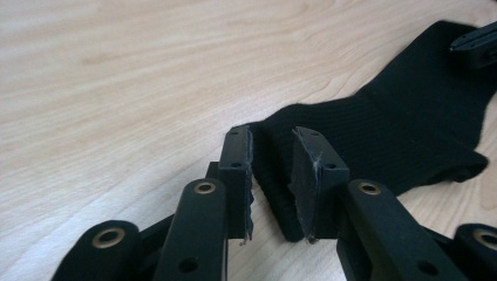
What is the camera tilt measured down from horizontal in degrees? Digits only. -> 55
